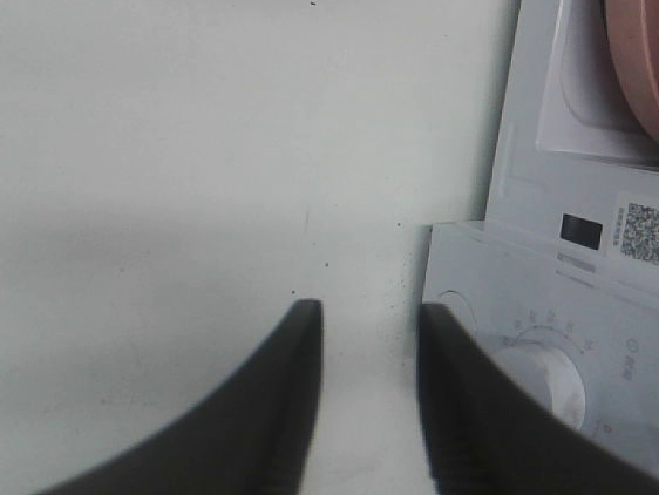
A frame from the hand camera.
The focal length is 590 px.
**Question:** Lateral offset, tool tip to the dial located at x=545, y=372? A rough figure will do.
**Answer:** 6 cm right

**Question:** In the wrist cam view, is the dial located at x=545, y=372 up or down from where the gripper points, and by how much? A rough figure will do.
**Answer:** 7 cm down

